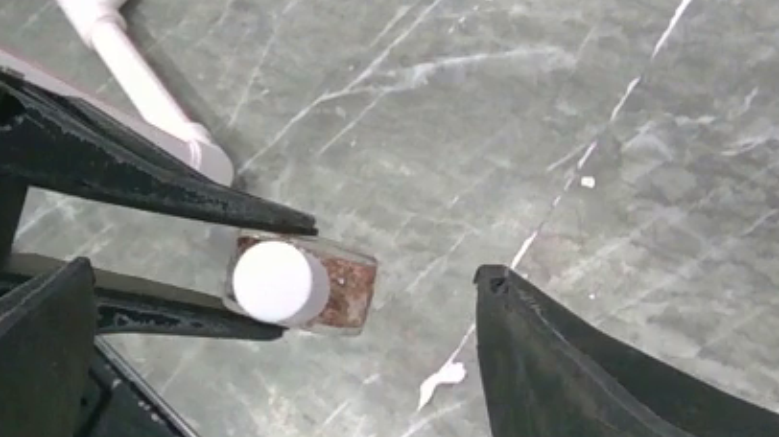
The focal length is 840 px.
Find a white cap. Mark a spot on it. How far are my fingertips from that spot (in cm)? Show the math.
Where the fingertips would meet: pixel (278, 275), depth ~ 14.9 cm
White cap: pixel (281, 278), depth ~ 16.5 cm
Ahead = object depth - fingertip depth = 16.5 - 14.9 = 1.6 cm
Right of the fingertips ~ 0.0 cm
Down from the fingertips ~ 0.3 cm
Straight-line distance = sqrt(ahead**2 + right**2 + down**2) = sqrt(1.6**2 + 0.0**2 + 0.3**2) = 1.6 cm
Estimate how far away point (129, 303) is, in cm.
18.4
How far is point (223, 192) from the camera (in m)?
0.19
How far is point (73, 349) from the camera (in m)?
0.13
